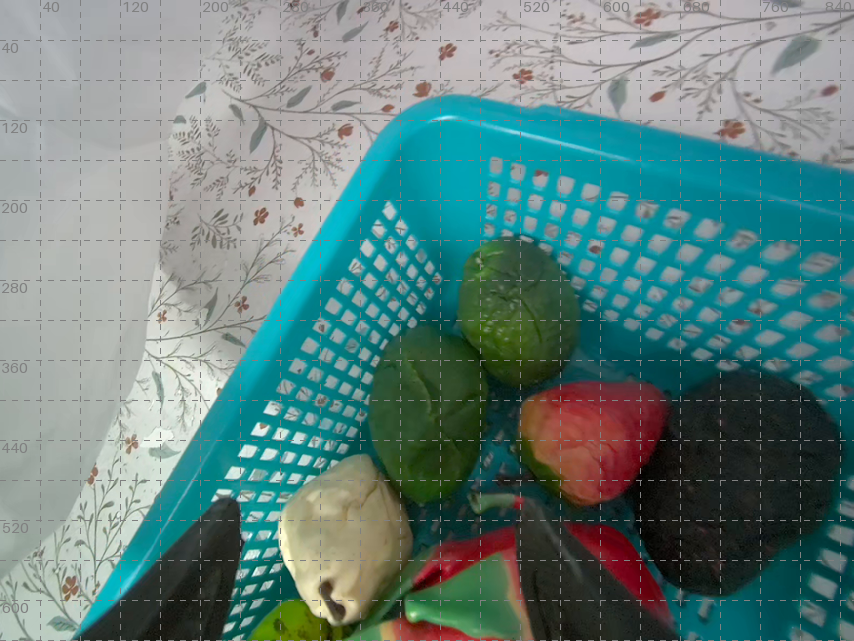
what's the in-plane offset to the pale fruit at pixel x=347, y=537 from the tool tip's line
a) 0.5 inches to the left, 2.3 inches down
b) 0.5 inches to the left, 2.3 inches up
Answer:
a
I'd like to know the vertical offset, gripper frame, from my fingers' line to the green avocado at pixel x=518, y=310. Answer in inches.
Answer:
0.5 inches up
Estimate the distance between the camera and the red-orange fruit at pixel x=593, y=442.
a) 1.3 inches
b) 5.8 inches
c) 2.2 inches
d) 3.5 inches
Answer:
b
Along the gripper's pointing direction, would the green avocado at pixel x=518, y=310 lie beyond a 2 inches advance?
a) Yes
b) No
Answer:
a
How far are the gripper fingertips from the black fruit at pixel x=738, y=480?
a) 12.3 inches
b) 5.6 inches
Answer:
b
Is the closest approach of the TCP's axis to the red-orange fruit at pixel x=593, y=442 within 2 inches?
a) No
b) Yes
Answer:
a
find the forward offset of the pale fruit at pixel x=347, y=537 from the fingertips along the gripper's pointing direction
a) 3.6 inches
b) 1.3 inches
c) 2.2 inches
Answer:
b
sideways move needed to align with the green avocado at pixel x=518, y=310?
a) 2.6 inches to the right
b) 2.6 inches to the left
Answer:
a
